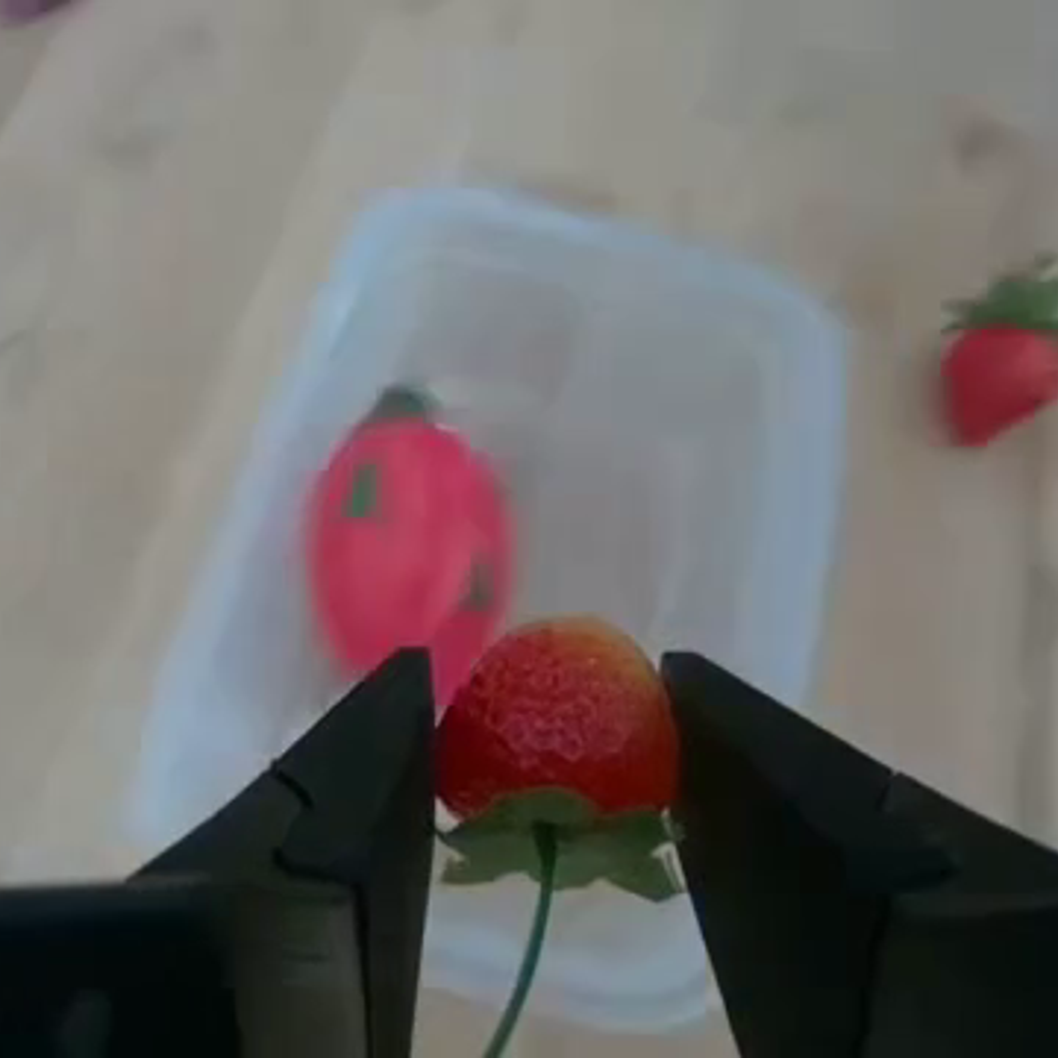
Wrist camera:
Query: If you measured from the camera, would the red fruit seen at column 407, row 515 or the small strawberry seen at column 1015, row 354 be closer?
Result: the red fruit
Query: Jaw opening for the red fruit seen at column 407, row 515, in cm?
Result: 5.0 centimeters
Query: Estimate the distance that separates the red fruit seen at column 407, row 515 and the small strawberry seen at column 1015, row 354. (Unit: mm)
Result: 178 millimeters
